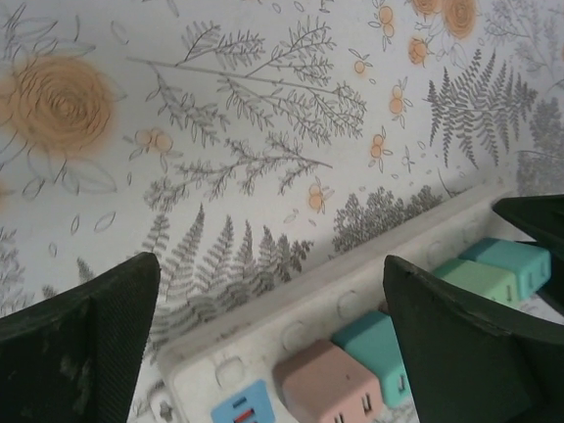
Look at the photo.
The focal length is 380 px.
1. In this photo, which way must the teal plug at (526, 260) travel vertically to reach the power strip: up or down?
Down.
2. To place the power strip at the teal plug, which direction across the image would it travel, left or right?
Right.
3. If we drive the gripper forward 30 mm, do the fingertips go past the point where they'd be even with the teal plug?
No.
